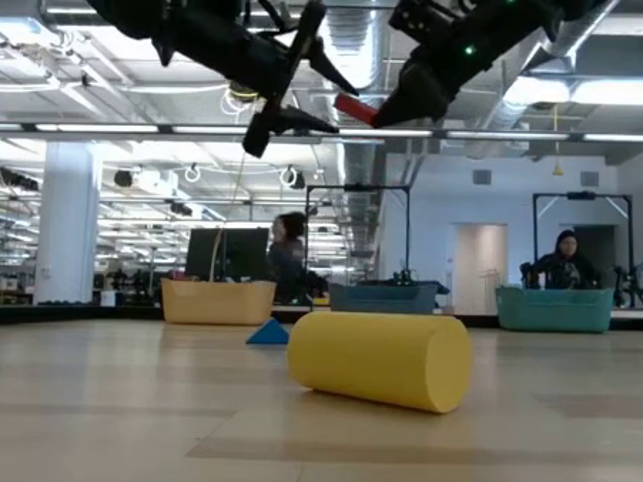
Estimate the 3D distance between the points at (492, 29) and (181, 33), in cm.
31.8
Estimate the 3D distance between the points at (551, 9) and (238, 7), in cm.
33.0
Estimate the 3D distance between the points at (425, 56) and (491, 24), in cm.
7.0
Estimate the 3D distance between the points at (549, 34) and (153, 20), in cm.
40.2
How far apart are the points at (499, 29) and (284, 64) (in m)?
0.272
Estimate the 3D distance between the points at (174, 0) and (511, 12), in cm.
36.0
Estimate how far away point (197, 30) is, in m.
0.484
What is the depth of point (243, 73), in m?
0.511
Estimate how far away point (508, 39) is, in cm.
46.9
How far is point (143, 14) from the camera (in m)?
0.467
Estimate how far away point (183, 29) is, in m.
0.481
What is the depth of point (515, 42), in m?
0.476
